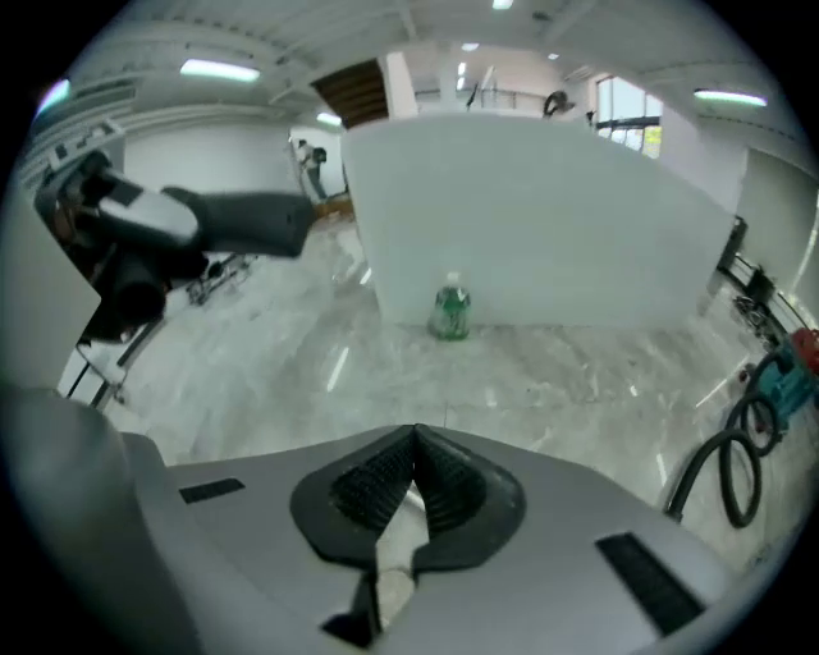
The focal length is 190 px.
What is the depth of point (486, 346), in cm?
57.9
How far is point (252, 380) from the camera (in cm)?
57.2
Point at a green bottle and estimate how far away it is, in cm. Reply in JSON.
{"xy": [448, 324], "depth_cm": 56.3}
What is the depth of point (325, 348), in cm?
65.2
